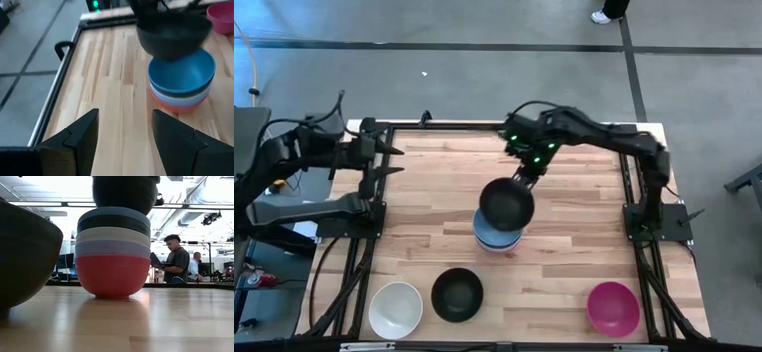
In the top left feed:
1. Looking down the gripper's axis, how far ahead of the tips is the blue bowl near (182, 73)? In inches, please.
roughly 12.7 in
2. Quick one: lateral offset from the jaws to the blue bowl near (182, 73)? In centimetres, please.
right 17.6 cm
